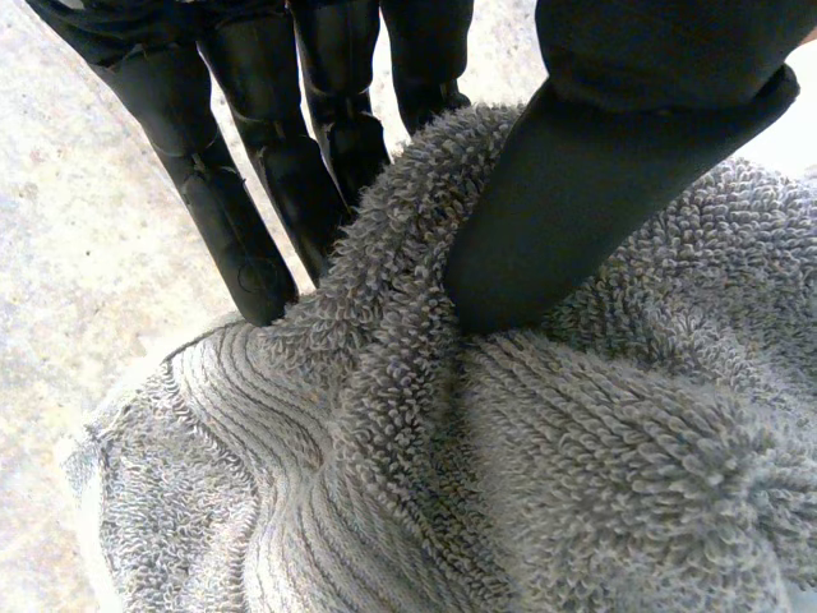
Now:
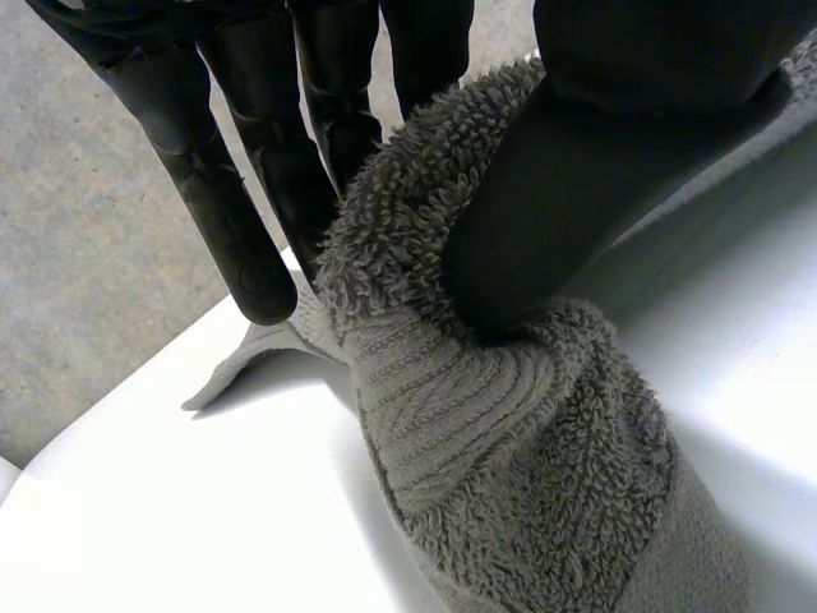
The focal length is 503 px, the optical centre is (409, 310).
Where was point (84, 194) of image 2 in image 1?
[47, 432]
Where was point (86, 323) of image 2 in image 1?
[37, 572]
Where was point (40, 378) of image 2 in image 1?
out of view
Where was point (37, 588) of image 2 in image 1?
out of view
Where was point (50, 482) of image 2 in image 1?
out of view
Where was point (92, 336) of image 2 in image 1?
[43, 586]
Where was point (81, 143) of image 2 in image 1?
[47, 381]
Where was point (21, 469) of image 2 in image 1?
out of view
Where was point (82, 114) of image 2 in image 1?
[50, 353]
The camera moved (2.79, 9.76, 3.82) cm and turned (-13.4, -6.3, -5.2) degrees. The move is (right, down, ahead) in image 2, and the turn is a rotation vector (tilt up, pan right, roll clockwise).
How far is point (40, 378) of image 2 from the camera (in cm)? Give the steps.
Same point in image 1: out of view, so can't triangulate
Depth ≈ 58.7 cm
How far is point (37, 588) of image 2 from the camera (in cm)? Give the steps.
Same point in image 1: out of view, so can't triangulate
Depth ≈ 34.2 cm
